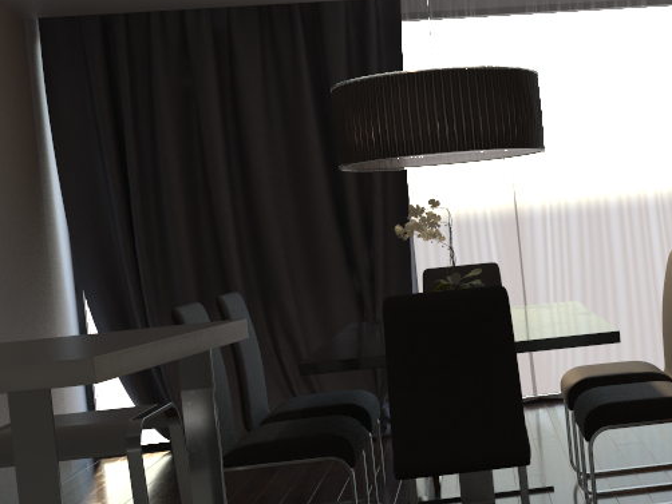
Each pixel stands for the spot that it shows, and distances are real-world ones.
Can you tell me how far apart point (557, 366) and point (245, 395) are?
299 centimetres

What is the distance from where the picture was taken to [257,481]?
5.98 m

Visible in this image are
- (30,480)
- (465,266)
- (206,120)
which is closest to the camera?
(30,480)

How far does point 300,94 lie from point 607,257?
6.98ft

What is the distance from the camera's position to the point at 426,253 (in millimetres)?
7280

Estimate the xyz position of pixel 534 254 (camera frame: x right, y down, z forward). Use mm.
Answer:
(1230, 18, 7311)

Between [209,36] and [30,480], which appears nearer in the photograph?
[30,480]

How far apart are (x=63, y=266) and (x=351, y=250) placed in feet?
5.29

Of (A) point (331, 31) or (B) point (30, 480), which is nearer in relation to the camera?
(B) point (30, 480)

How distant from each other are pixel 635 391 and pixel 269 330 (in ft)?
10.8

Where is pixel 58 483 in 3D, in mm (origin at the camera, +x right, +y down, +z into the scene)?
(-407, 349, 1907)

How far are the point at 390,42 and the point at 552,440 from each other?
2.61 m

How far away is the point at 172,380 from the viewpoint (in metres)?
7.00

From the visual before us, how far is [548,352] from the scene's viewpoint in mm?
7259

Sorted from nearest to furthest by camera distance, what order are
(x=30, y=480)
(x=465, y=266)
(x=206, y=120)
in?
(x=30, y=480), (x=465, y=266), (x=206, y=120)

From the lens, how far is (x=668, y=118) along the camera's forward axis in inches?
286

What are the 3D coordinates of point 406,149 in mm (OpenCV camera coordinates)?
(249, -366, 4231)

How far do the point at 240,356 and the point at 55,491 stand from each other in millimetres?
2963

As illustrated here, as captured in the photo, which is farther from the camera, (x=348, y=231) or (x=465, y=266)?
(x=348, y=231)

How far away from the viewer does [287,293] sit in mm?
7089

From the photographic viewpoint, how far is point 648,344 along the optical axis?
7279 millimetres

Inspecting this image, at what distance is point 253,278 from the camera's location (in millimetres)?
7174

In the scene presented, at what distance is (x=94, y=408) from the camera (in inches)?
291
